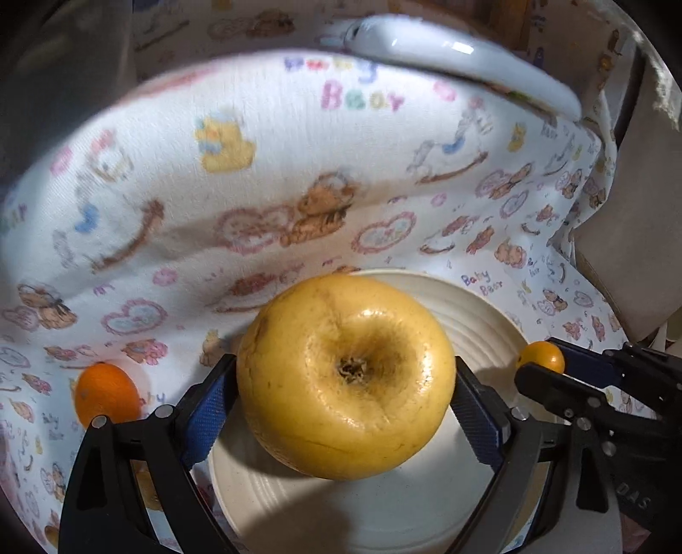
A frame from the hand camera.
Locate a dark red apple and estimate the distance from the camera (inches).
I can't answer that: there isn't a dark red apple in the photo.

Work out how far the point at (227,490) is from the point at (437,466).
Approx. 4.4 inches

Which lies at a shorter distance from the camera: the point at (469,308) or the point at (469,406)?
The point at (469,406)

